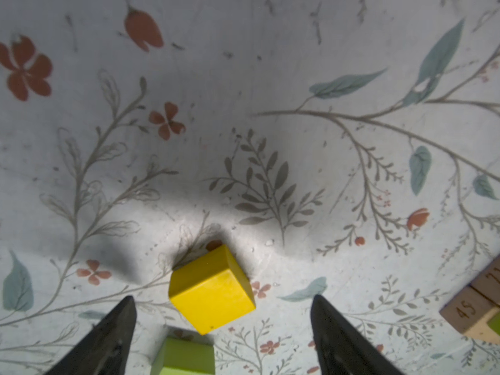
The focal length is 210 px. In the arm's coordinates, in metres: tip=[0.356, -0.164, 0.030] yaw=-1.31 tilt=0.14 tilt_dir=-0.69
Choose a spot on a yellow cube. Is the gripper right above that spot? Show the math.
Yellow cube: pixel (212, 292)
Going straight down, the gripper lands at: (220, 306)
Error right in the image ≈ -0.004 m
Error up in the image ≈ 0.008 m
Image right, in the arm's axes = (cos(yaw), sin(yaw)) = (cos(-1.31), sin(-1.31)) = (0.258, -0.966)
Image up, in the arm's axes = (-sin(yaw), cos(yaw)) = (0.966, 0.258)
Move = error right * image right + error up * image up = -0.004 * (0.258, -0.966) + 0.008 * (0.966, 0.258) = (0.007, 0.006) m
Goal = tip + move = (0.356, -0.164) + (0.007, 0.006) = (0.363, -0.158) m
Distance to move = sqrt(0.007^2 + 0.006^2) = 0.009 m
Lined up (within 0.02 m)? 0.009 < 0.02, so yes
